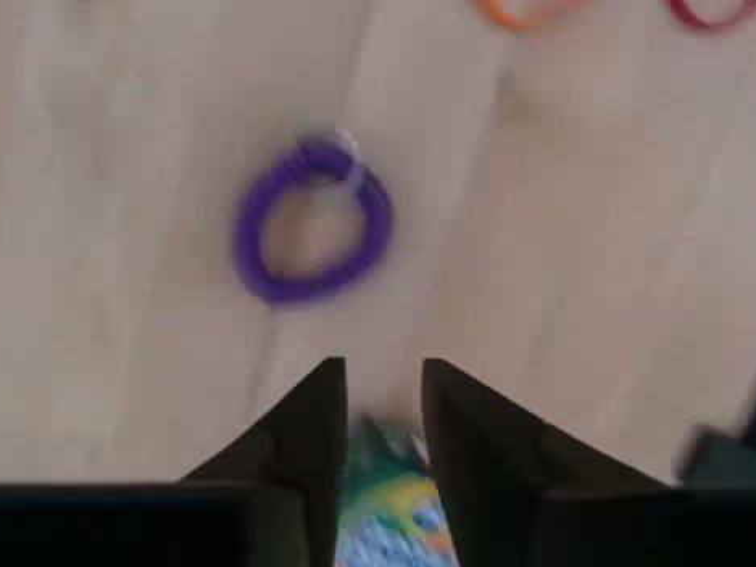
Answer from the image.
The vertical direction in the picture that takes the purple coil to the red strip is up.
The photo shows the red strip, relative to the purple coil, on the right.
